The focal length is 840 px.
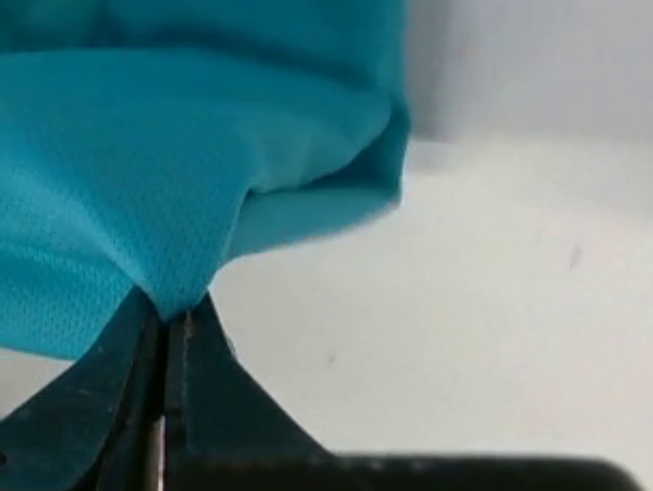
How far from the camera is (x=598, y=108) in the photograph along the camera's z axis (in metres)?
0.250

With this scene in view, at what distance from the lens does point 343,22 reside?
24.1 cm

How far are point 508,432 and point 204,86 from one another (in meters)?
0.201

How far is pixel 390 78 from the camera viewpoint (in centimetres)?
24.9

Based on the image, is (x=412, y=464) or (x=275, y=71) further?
(x=275, y=71)

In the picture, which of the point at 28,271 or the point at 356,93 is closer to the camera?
the point at 28,271

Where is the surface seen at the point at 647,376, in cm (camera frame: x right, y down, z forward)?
(10.7, 4.4, 30.5)

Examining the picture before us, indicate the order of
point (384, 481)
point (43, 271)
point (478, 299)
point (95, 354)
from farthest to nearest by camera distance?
point (478, 299)
point (43, 271)
point (95, 354)
point (384, 481)

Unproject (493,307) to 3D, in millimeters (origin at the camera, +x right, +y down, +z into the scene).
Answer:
(57, 21, 306)

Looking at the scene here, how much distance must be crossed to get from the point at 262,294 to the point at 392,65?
123 mm

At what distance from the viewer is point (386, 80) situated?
24.8 centimetres

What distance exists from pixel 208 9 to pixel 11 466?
19.9 cm

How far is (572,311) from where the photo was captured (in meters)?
0.298

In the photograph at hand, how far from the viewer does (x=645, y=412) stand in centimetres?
31.5

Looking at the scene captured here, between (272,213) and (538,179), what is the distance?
0.332 ft

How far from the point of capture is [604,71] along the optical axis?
0.243 m

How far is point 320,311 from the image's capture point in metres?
0.333

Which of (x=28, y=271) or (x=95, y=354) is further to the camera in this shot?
(x=28, y=271)

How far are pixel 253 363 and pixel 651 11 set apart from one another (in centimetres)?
20.9

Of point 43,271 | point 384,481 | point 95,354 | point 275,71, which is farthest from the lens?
point 275,71

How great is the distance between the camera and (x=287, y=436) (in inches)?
3.28

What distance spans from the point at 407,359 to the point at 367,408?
0.122ft

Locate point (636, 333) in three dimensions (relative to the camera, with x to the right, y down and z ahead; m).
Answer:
(0.100, 0.028, 0.296)
